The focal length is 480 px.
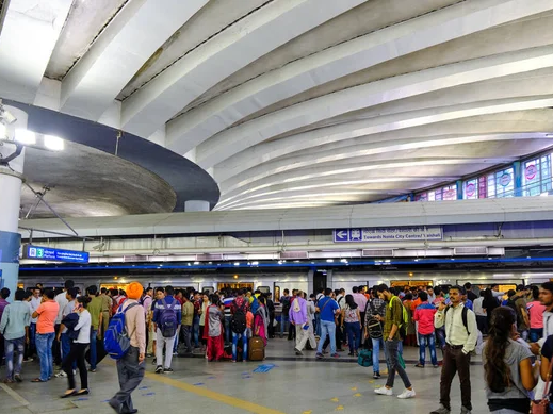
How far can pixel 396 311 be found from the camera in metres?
7.67

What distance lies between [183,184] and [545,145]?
18.1m

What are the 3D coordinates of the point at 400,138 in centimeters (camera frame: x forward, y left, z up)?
(1942, -495, 274)

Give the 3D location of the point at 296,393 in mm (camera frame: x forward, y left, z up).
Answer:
(7560, -317, -2932)

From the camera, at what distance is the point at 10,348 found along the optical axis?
8.47m

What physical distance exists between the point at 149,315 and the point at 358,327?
5199mm

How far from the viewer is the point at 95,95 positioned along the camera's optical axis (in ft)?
33.1

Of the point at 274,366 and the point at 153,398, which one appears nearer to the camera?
the point at 153,398

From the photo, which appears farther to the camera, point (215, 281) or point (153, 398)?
point (215, 281)

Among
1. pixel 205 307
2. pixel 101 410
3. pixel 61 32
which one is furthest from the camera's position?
pixel 205 307

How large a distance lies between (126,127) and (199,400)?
717 centimetres

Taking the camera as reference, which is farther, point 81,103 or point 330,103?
point 330,103

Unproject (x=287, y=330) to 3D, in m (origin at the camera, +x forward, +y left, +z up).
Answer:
(18.16, -0.40, -4.67)

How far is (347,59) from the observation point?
34.3 ft

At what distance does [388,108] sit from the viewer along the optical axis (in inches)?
614

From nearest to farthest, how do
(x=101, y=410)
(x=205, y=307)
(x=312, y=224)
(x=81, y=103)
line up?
(x=101, y=410) < (x=81, y=103) < (x=205, y=307) < (x=312, y=224)

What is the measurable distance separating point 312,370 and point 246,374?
136cm

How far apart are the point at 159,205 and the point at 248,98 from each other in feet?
48.2

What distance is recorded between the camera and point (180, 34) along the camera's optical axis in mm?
9338

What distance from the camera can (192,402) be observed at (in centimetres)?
691

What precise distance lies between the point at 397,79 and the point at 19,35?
886 cm

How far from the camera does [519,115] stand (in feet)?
64.6

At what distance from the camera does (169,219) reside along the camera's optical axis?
17.8 m
